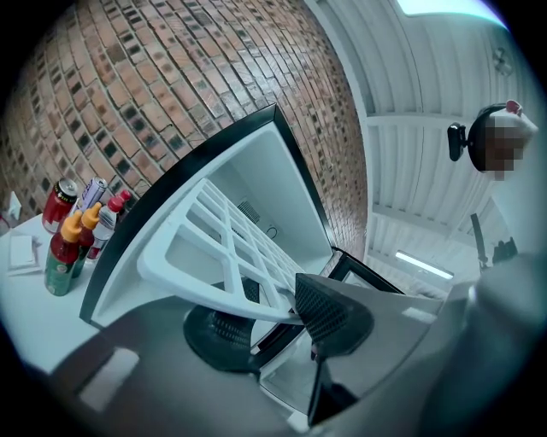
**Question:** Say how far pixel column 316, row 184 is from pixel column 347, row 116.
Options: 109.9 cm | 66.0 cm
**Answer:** 66.0 cm

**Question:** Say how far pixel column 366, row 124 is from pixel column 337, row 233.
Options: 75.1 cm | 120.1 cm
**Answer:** 120.1 cm

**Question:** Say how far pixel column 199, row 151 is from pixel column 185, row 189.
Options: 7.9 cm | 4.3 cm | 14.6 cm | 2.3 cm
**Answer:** 4.3 cm

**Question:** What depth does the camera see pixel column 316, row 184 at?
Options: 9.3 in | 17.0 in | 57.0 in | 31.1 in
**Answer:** 31.1 in

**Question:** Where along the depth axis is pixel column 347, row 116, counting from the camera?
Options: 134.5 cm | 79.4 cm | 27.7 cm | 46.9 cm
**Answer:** 79.4 cm

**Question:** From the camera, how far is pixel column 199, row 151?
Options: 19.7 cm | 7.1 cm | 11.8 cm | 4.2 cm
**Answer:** 11.8 cm

